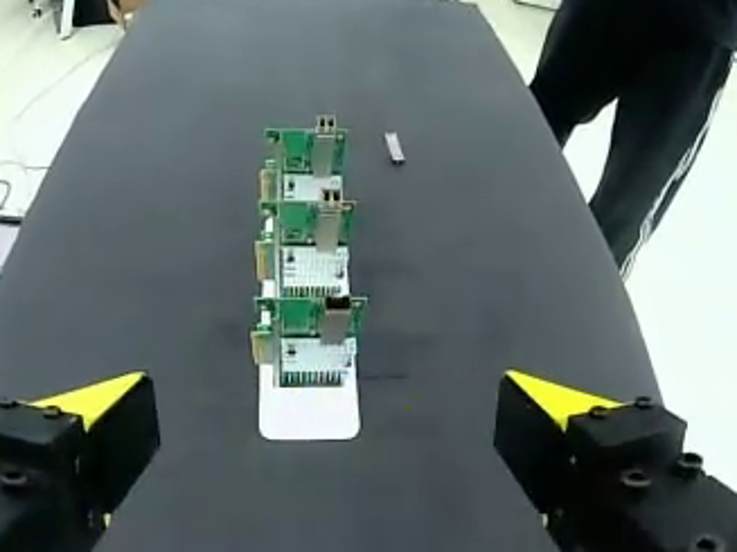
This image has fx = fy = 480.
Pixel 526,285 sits 48 cm from the camera.
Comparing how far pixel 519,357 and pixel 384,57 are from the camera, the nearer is pixel 519,357.
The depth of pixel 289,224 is 32 cm.
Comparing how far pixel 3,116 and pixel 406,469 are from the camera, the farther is pixel 3,116.
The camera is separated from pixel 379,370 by 41 cm.
